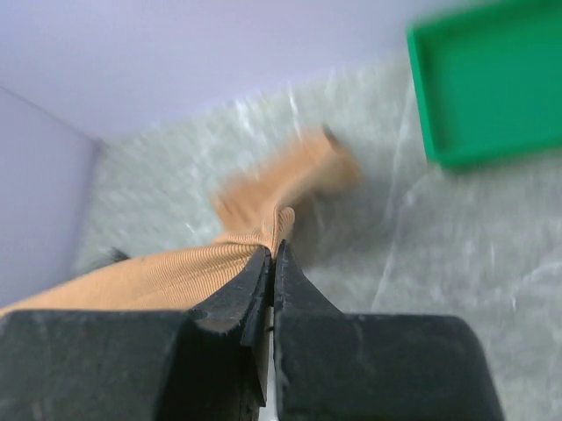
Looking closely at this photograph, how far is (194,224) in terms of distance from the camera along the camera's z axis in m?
0.663

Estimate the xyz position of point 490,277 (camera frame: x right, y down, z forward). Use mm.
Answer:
(254, 86, 429)

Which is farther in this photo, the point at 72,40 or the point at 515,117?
the point at 72,40

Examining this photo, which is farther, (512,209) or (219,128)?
(219,128)

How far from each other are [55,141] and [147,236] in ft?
1.252

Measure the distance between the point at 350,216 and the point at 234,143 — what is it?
0.959 ft

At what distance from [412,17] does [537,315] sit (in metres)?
0.459

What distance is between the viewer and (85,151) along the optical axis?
0.906 metres

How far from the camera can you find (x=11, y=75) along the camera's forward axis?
70.4 cm

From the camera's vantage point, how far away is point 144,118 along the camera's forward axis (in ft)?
2.678

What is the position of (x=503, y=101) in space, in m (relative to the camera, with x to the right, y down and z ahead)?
(0.309, -0.154, 0.489)

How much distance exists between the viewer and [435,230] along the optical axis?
0.474m

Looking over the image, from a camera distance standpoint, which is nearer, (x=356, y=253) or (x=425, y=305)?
(x=425, y=305)

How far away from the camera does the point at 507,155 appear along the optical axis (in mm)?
453

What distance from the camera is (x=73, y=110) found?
0.801 meters

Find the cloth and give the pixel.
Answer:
(176,273)

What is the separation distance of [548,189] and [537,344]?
0.191m

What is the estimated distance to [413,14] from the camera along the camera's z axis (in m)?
0.532
